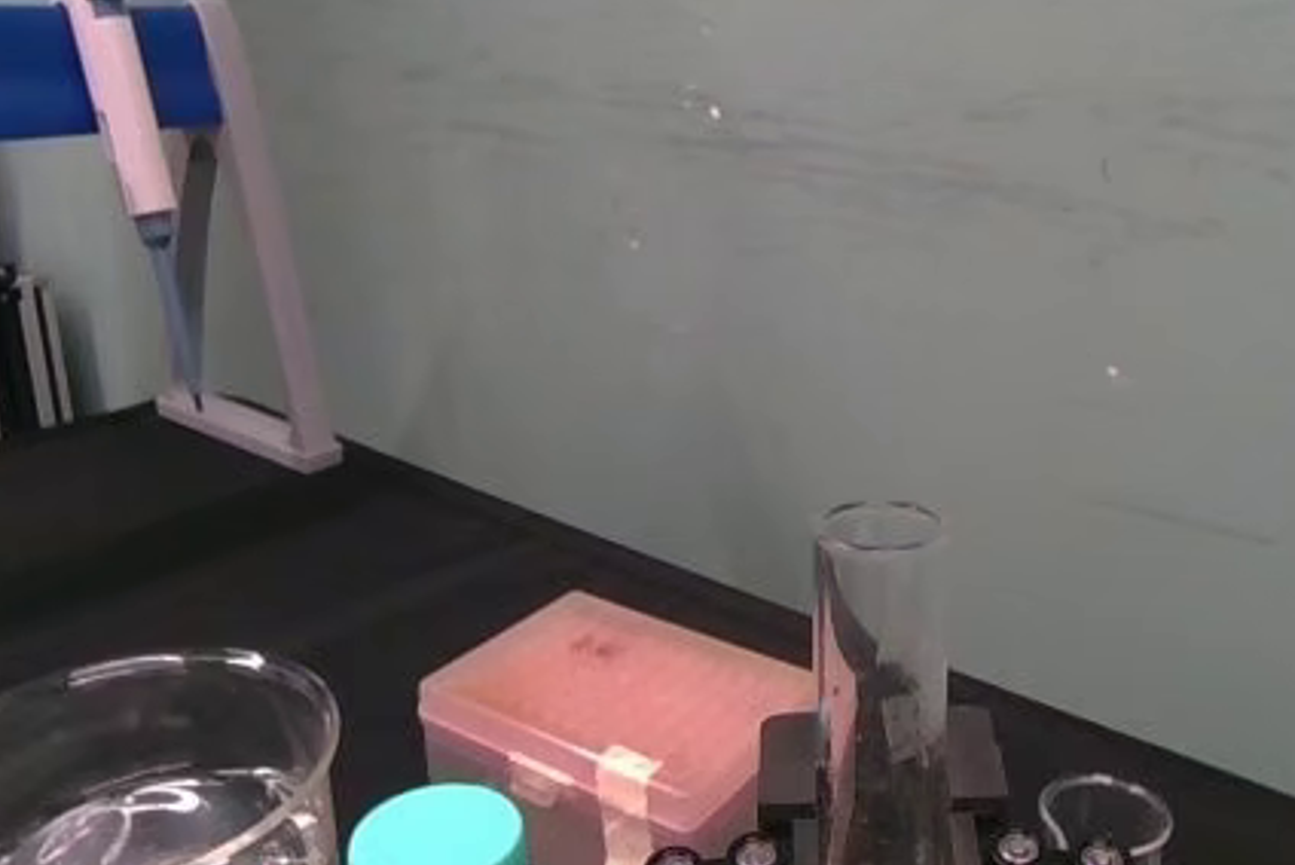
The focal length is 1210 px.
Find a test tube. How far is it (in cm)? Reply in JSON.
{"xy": [871, 848], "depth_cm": 15.4}
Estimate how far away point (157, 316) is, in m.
1.477
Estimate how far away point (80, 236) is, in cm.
155.7
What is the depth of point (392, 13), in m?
1.087
